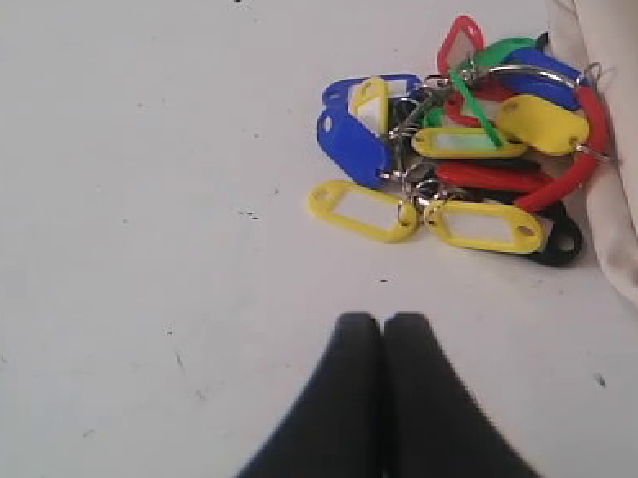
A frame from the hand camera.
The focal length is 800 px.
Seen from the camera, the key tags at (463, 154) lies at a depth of 31.3 centimeters.
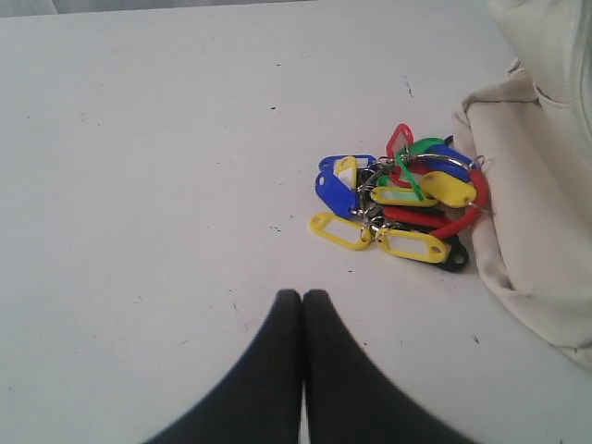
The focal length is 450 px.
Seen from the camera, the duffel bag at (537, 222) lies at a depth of 27.0 centimeters.
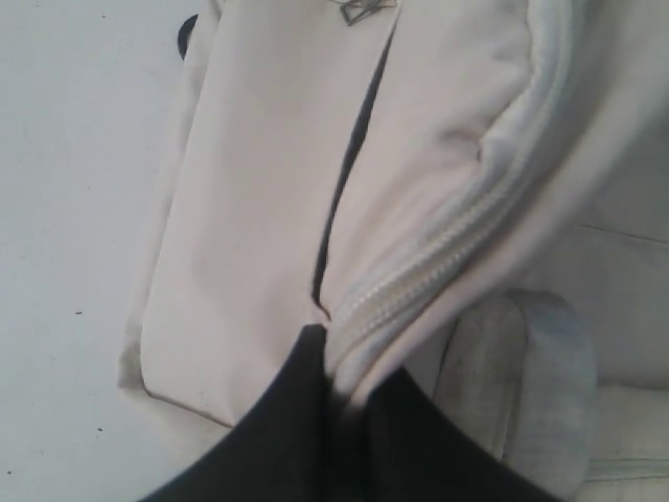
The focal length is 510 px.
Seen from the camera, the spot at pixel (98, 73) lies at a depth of 25.4 centimeters.
